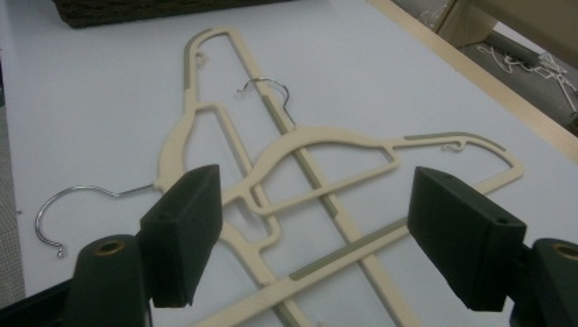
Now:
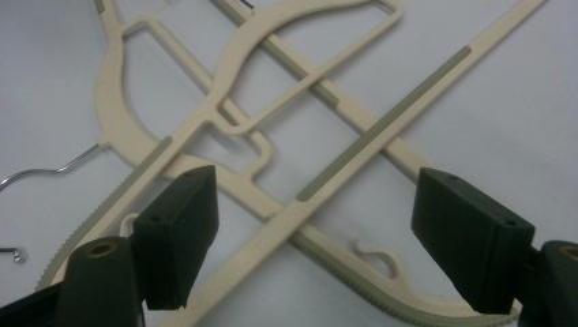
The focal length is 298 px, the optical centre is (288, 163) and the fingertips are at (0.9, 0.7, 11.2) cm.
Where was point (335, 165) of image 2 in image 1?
[323, 260]
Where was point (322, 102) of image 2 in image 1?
[325, 210]
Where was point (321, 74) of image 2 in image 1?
[331, 189]
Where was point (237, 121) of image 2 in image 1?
[261, 205]
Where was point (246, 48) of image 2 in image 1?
[283, 152]
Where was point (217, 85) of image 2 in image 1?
[255, 172]
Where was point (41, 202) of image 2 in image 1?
[93, 214]
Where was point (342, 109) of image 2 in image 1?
[339, 220]
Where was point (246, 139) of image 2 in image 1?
[263, 220]
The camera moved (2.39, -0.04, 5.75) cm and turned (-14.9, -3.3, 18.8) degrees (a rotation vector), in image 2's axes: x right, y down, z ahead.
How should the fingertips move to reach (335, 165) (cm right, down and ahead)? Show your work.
In image 1: (323, 260)
Lens distortion: small
Corrected for the turn = (323, 260) rotated by (14.9, 3.3, -18.8) degrees = (355, 163)
Disparity in x = 355 − 335 = 20 px
Pixels from centre = 355 − 288 = 67 px
Depth = (focal length × move right − pixels from centre × move ahead) / disparity = (298 × 2.39 − 67 × 5.75) / 20 = (712.22 − 385.25) / 20 = 326.97 / 20 = 16.3 cm
Right of the camera = (x − centre x) × depth / focal length = (335 − 288) × 16.3 / 298 = 2.6 cm
Down from the camera = (y − centre y) × depth / focal length = (165 − 163) × 16.3 / 298 = 0.1 cm
From the fingertips = (right, down, depth) − fingertips = (2.6, 0.1, 16.3) − (0.9, 0.7, 11.2) = (1.7, -0.6, 5.1) cm
Between the fingers? no
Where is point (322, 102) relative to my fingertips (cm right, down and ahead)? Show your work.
In image 1: (325, 210)
Lens distortion: small
Corrected for the turn = (325, 210) rotated by (14.9, 3.3, -18.8) degrees = (343, 116)
Disparity in x = 343 − 322 = 21 px
Pixels from centre = 343 − 288 = 55 px
Depth = (focal length × move right − pixels from centre × move ahead) / disparity = (298 × 2.39 − 55 × 5.75) / 21 = (712.22 − 316.25) / 21 = 395.97 / 21 = 18.9 cm
Right of the camera = (x − centre x) × depth / focal length = (322 − 288) × 18.9 / 298 = 2.2 cm
Down from the camera = (y − centre y) × depth / focal length = (102 − 163) × 18.9 / 298 = -3.9 cm
From the fingertips = (right, down, depth) − fingertips = (2.2, -3.9, 18.9) − (0.9, 0.7, 11.2) = (1.3, -4.6, 7.7) cm
Between the fingers? no
